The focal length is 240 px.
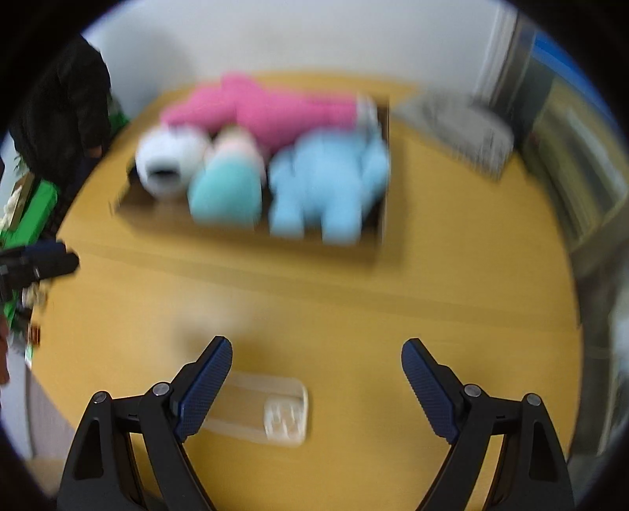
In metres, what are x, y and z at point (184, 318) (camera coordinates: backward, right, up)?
(-0.307, -0.186, -0.069)

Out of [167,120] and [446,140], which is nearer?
[167,120]

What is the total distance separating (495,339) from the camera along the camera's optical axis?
10.96 inches

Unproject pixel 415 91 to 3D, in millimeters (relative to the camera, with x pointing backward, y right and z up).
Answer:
(-591, 339, 599)

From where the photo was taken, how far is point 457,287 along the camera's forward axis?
12.40 inches

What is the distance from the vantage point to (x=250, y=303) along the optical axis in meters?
0.314

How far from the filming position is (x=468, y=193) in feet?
1.285

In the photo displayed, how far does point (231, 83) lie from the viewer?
35.9 cm

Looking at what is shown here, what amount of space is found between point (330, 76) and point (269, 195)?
606 mm

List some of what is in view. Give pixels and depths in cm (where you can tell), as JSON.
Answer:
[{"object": "blue plush", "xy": [326, 189], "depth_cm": 27.4}, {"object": "pink plush", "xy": [275, 108], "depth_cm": 28.9}, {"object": "clear phone case", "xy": [267, 409]}, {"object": "cardboard box", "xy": [374, 236]}, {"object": "grey cloth bag", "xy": [460, 130], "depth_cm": 42.3}, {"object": "panda plush", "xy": [169, 161], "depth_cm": 28.8}]

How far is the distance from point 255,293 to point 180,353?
0.464 ft

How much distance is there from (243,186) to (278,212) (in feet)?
0.197

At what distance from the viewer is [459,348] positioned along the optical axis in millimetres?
278

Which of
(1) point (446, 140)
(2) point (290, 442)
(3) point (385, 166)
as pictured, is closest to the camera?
(2) point (290, 442)

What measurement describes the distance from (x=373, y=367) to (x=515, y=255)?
34.1cm

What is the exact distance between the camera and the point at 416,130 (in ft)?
1.486

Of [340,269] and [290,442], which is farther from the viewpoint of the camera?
[340,269]

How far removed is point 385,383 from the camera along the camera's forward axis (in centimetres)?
26.7
